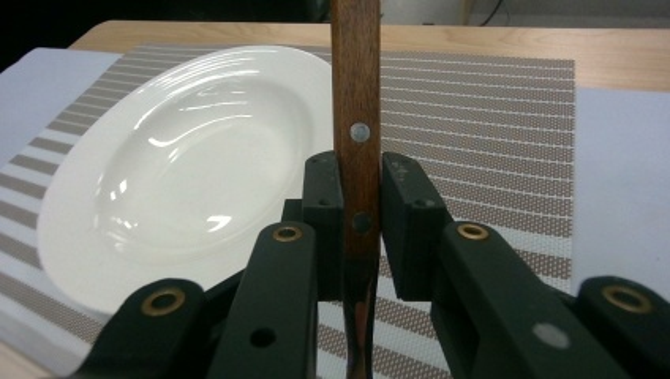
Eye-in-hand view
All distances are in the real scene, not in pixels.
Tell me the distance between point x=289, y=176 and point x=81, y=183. That's roughly 0.145 m.
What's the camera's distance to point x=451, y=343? The depth is 0.071 m.
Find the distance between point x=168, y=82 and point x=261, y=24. approx 0.177 m
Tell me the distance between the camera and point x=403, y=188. Around 0.083 m.
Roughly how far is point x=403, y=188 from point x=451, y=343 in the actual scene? ~0.035 m
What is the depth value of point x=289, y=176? The depth is 0.226 m.
